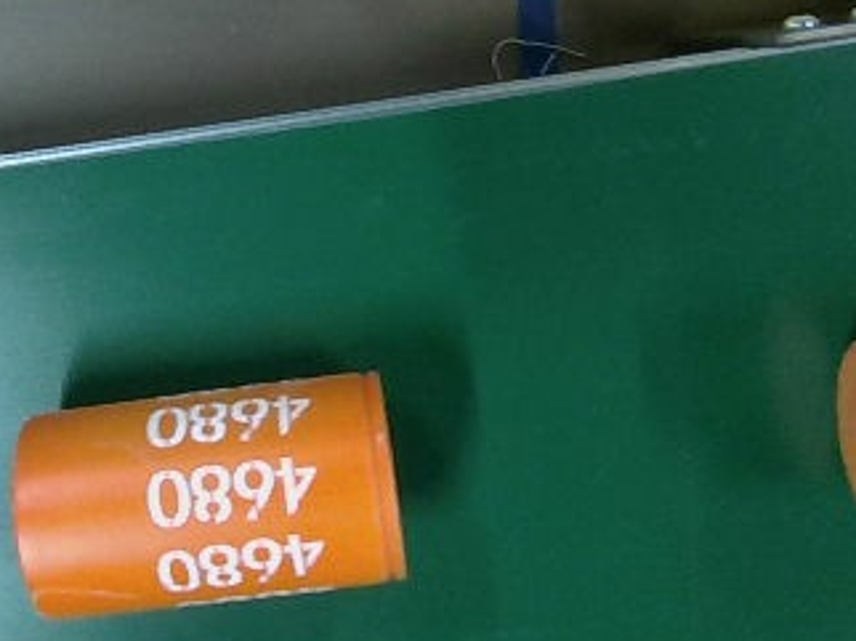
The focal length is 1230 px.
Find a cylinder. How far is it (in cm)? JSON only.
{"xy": [251, 490], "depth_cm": 25.2}
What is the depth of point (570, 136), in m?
0.272
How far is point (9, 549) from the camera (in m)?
0.299
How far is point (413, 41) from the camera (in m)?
0.336
